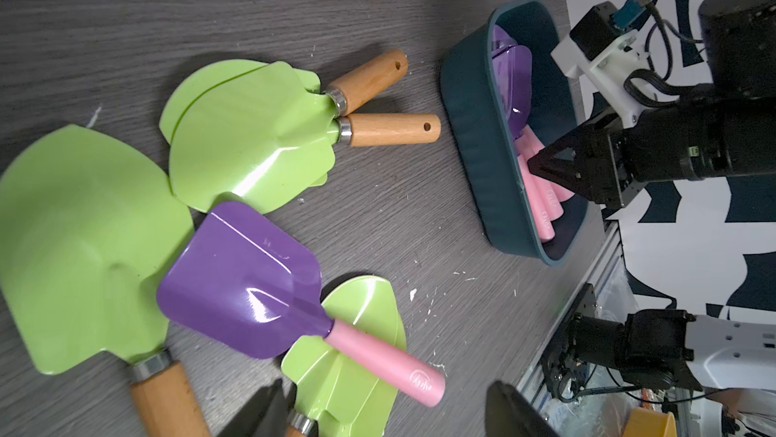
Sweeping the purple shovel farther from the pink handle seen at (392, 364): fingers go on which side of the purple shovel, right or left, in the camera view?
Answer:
right
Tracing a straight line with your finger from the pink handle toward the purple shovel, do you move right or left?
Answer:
left
